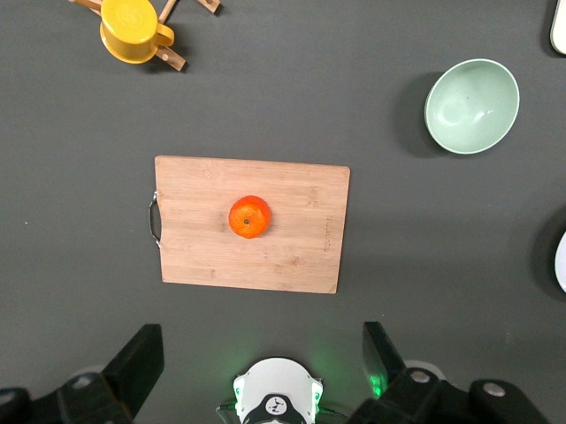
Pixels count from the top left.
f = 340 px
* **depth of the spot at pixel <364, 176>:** 23.1 in
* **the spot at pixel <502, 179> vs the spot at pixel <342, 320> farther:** the spot at pixel <342, 320>
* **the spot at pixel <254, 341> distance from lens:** 27.2 in
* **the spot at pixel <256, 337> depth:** 27.1 in
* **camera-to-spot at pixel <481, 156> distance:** 22.5 in
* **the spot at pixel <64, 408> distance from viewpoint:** 3.7 in
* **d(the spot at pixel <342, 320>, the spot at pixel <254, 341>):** 7.2 in
